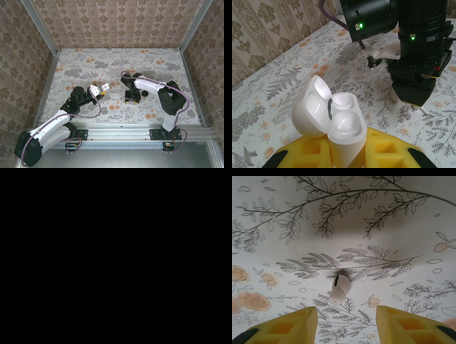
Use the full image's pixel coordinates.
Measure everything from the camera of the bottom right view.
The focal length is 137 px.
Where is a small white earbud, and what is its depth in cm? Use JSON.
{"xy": [340, 288], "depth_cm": 10.6}
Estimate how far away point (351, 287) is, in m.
0.122
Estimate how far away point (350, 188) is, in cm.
7.7
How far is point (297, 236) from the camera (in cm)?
9.5
